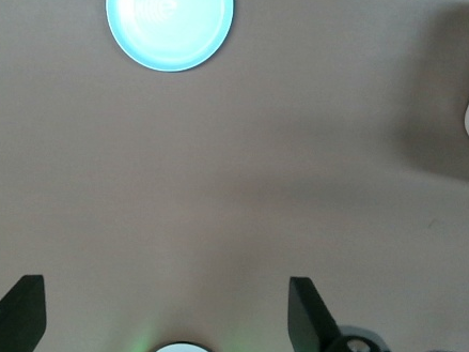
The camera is 64.1 cm above the work surface.
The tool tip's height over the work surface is 49.5 cm.
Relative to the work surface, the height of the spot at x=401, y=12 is 0.0 cm.
